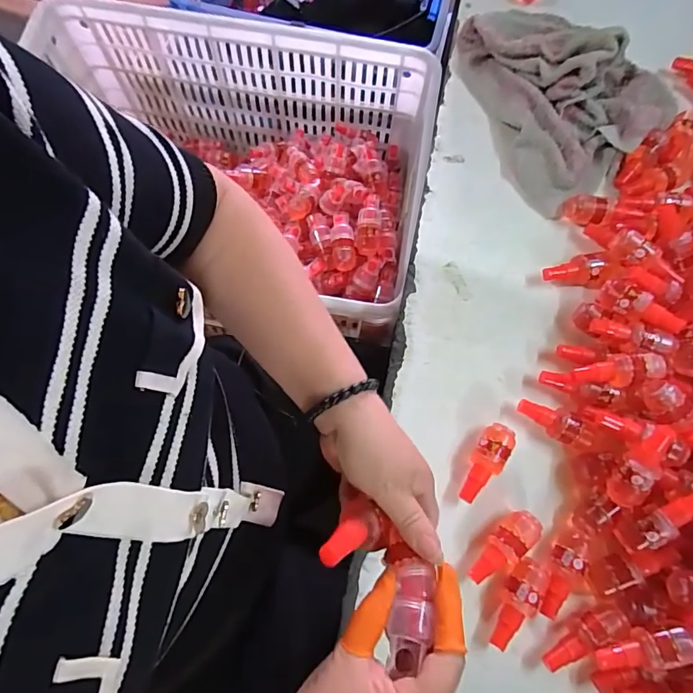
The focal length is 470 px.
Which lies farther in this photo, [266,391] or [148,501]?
[266,391]

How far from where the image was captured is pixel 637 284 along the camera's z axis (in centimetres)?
45.6

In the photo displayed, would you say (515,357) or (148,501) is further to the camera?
(515,357)

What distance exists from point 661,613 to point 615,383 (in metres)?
0.193

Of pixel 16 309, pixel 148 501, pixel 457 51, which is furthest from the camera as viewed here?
pixel 457 51

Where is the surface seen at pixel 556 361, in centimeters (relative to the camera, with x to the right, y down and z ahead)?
(21.3, 1.5, 47.3)

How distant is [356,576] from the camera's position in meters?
0.420

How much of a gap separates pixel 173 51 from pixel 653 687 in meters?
0.984

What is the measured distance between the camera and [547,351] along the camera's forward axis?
0.482 metres

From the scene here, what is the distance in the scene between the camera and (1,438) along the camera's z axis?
7.71 inches

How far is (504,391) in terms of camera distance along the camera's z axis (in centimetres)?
47.0

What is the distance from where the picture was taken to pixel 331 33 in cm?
69.5

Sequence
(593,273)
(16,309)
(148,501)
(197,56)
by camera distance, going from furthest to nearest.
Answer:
(197,56)
(593,273)
(148,501)
(16,309)

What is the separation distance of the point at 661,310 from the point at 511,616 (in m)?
0.309

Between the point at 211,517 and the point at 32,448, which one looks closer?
the point at 32,448

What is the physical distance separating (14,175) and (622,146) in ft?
1.927

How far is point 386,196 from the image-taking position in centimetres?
72.9

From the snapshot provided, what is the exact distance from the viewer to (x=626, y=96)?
1.787ft

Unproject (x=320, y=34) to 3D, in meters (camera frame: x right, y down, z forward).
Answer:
(-0.039, -0.468, 0.700)

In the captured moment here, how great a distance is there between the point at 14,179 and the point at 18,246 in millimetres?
27

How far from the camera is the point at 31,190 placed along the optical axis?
198 mm

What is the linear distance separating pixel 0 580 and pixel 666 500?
1.551 ft

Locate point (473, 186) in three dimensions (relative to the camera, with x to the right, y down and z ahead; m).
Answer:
(0.145, -0.182, 0.530)
